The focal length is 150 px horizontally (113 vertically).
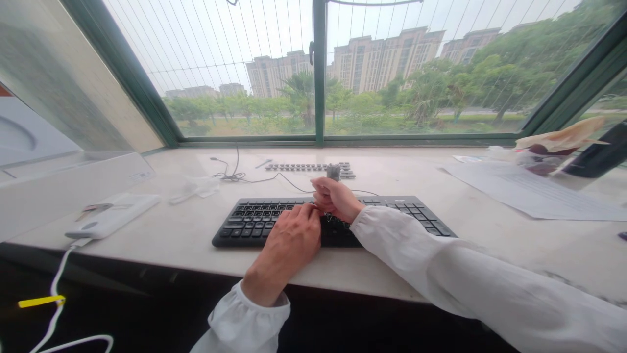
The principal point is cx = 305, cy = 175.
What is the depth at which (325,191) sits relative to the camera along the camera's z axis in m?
0.271

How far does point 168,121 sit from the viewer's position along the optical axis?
0.890m

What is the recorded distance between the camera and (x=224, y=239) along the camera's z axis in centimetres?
27.5

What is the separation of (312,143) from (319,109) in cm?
27.3

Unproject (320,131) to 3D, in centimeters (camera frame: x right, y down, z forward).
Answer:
(7.3, -28.6, 75.0)

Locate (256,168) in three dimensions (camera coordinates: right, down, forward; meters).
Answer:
(-0.193, -0.041, 0.604)

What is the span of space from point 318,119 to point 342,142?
8.19 inches

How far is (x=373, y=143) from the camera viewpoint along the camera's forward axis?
80.4 centimetres

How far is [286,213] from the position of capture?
27.1 cm

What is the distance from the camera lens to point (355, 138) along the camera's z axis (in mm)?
797

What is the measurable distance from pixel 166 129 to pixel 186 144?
138 mm

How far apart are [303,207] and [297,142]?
72.5 cm

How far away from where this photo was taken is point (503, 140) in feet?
2.450

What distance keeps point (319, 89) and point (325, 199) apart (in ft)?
2.098

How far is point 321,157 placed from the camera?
67.7 centimetres

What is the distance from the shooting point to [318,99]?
0.659 metres

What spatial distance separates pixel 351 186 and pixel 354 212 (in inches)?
8.50

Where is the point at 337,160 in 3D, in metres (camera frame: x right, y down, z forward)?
(0.134, -0.086, 0.632)
